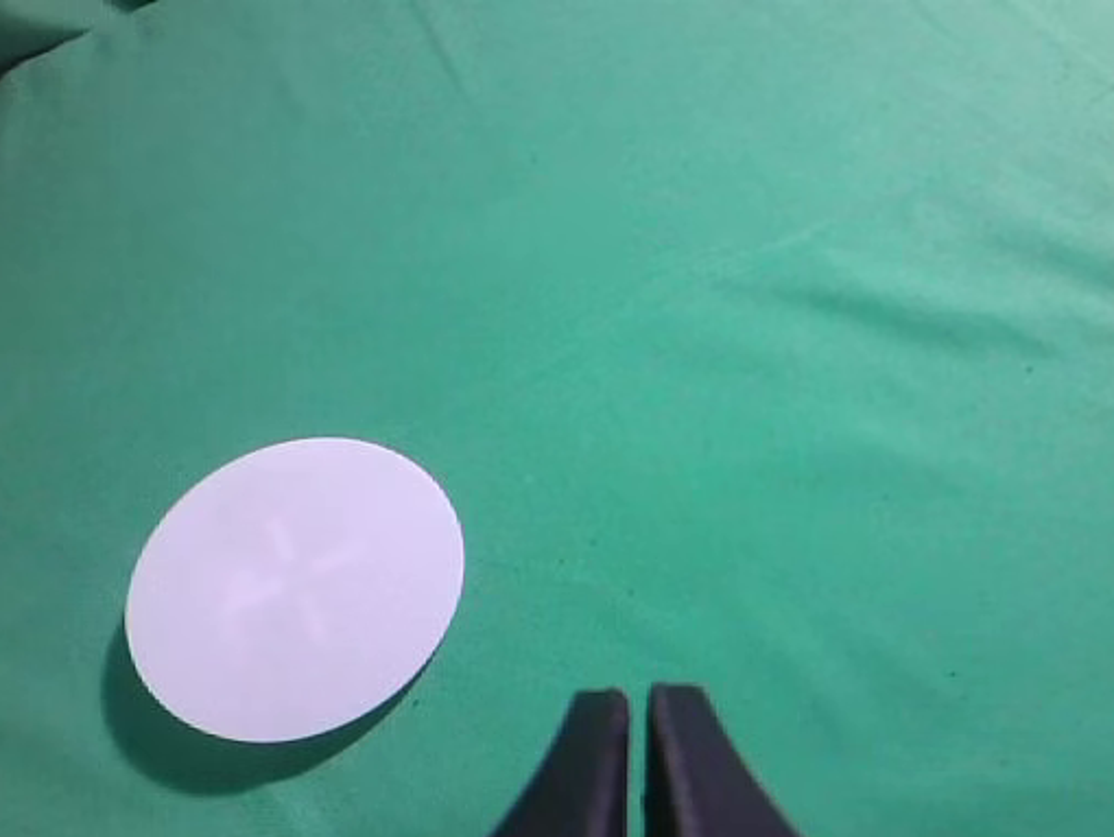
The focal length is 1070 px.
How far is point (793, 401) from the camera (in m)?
0.386
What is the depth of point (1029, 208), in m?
0.406
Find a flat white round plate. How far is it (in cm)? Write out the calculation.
Location: (298, 586)
Endpoints: (171, 713), (418, 466)
Size in the image = sqrt((418 - 171)^2 + (713 - 466)^2) = 349 px
Actual size: about 11.8 cm
Depth = focal length * actual size / size in the image = 1070 * 11.8 / 349 = 36.2 cm
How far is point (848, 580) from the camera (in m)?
0.347
